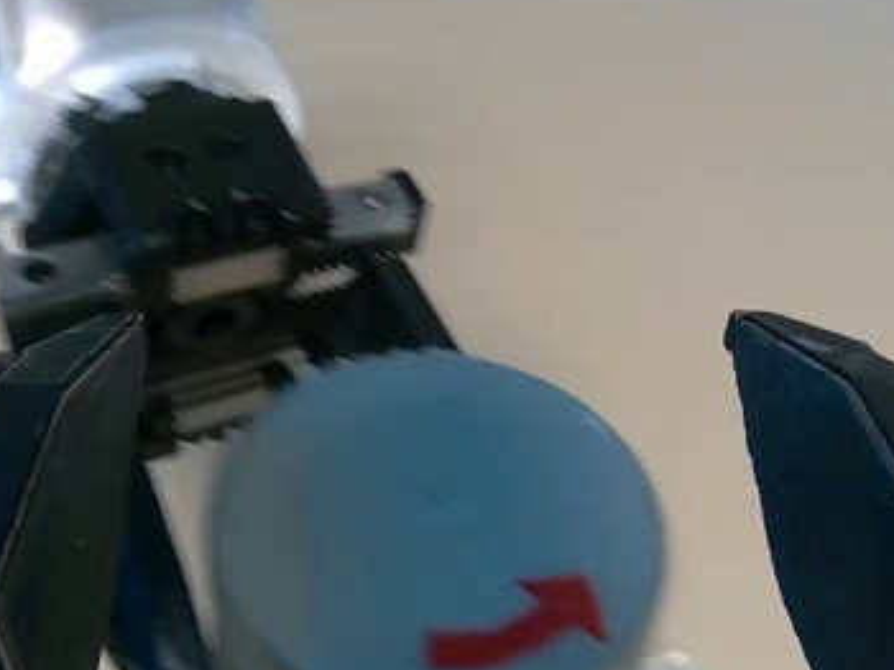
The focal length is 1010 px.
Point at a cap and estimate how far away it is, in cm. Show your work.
Pixel: (438, 530)
Edge pixels: (212, 504), (665, 572)
Size in pixels = sqrt((665 - 212)**2 + (572 - 504)**2) = 458 px
True size ~ 5.0 cm
Distance = focal length * true size / size in pixels = 1010 * 5.0 / 458 = 11.0 cm
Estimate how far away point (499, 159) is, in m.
0.492
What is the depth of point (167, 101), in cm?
17.9
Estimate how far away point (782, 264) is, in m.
0.443
